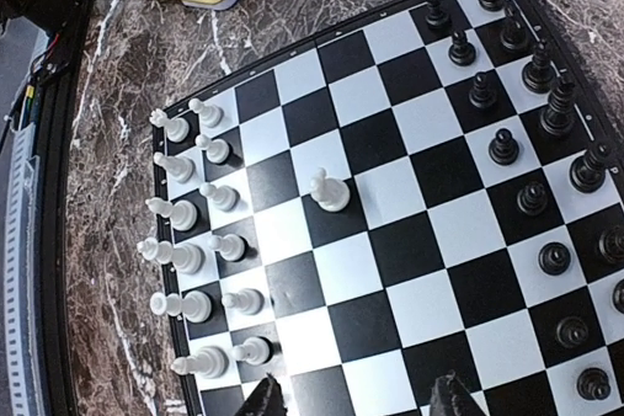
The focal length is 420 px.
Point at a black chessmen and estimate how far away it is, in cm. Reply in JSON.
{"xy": [504, 148], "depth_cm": 20.0}
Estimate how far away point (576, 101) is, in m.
0.20
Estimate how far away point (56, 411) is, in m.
0.27
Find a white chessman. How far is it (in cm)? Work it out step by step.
Position in the image: (331, 193)
Endpoints: (311, 182), (347, 204)
Size in the image = √((347 - 311)² + (204 - 182)²) = 42 px
Real size ≈ 2.2 cm
Depth = focal length × real size / size in the image = 420 × 2.2 / 42 = 22.0 cm
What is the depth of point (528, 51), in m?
0.22
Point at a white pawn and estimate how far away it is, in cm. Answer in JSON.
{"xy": [211, 115], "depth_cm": 26.8}
